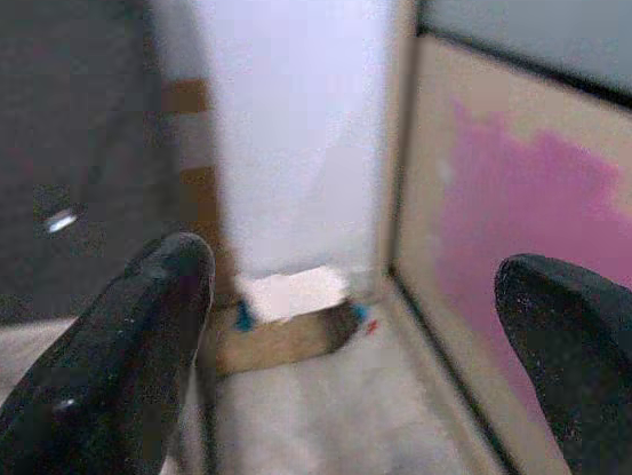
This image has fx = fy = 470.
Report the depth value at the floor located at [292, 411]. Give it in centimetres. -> 94.7cm
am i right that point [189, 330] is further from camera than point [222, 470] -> no
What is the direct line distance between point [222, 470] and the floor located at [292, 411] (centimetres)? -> 17.1cm
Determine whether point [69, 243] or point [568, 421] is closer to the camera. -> point [568, 421]
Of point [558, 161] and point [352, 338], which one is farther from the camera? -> point [352, 338]
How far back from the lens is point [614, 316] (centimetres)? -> 6.9cm
